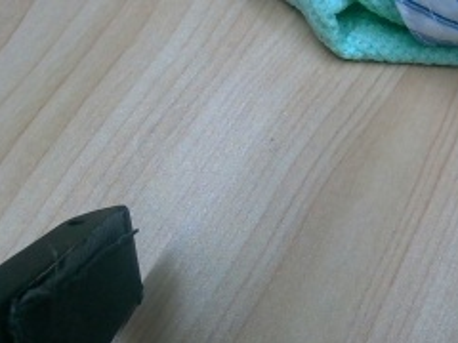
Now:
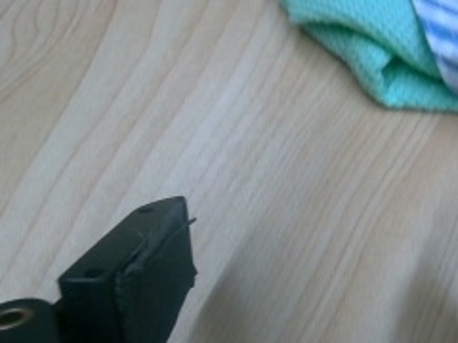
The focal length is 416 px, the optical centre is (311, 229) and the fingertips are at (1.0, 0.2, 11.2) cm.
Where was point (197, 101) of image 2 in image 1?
[136, 55]
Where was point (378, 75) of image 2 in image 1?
[333, 21]
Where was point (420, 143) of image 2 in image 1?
[381, 98]
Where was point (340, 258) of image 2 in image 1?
[280, 221]
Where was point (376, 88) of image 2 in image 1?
[331, 36]
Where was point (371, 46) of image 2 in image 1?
out of view
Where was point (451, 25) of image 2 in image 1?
out of view
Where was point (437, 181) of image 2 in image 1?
[398, 138]
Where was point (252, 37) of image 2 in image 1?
out of view
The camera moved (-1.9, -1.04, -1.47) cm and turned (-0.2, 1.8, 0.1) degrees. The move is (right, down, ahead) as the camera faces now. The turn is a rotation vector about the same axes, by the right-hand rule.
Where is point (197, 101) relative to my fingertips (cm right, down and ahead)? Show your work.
Same point in image 1: (136, 55)
Lens distortion: small
Corrected for the turn = (136, 55) rotated by (0.2, -1.8, -0.1) degrees = (120, 51)
Disparity in x = 120 - 197 = -77 px
Pixels from centre = 120 - 311 = -191 px
Depth = (focal length × move right - pixels from centre × move ahead) / disparity = (416 × (-1.9) - (-191) × (-1.47)) / (-77) = (-790.4 - 280.77) / (-77) = -1071.17 / (-77) = 13.9 cm
Right of the camera = (x - centre x) × depth / focal length = (197 - 311) × 13.9 / 416 = -3.8 cm
Down from the camera = (y - centre y) × depth / focal length = (101 - 229) × 13.9 / 416 = -4.3 cm
Offset = (right, down, depth) - fingertips = (-3.8, -4.3, 13.9) - (1.0, 0.2, 11.2) = (-4.8, -4.5, 2.7) cm
Between the fingers? no
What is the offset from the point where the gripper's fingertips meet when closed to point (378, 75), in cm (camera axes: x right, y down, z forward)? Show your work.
Same point in image 1: (333, 21)
Lens distortion: small
Corrected for the turn = (333, 21) rotated by (0.2, -1.8, -0.1) degrees = (320, 19)
Disparity in x = 320 - 378 = -58 px
Pixels from centre = 320 - 311 = 9 px
Depth = (focal length × move right - pixels from centre × move ahead) / disparity = (416 × (-1.9) - 9 × (-1.47)) / (-58) = (-790.4 - (-13.23)) / (-58) = -777.17 / (-58) = 13.4 cm
Right of the camera = (x - centre x) × depth / focal length = (378 - 311) × 13.4 / 416 = 2.2 cm
Down from the camera = (y - centre y) × depth / focal length = (75 - 229) × 13.4 / 416 = -5.0 cm
Offset = (right, down, depth) - fingertips = (2.2, -5.0, 13.4) - (1.0, 0.2, 11.2) = (1.2, -5.2, 2.2) cm
Between the fingers? no
